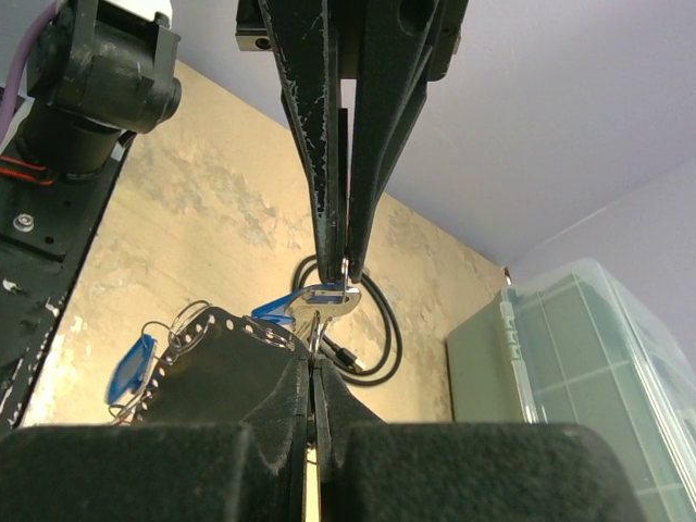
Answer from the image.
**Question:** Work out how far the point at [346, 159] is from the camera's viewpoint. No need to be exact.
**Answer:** 14 centimetres

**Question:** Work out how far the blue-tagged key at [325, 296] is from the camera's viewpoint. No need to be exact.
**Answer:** 15 centimetres

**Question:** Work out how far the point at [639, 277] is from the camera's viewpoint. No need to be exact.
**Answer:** 78 centimetres

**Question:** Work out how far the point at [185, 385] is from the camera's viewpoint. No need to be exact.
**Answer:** 17 centimetres

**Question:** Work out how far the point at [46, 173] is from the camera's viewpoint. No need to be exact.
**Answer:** 35 centimetres

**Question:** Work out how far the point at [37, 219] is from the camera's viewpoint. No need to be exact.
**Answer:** 34 centimetres

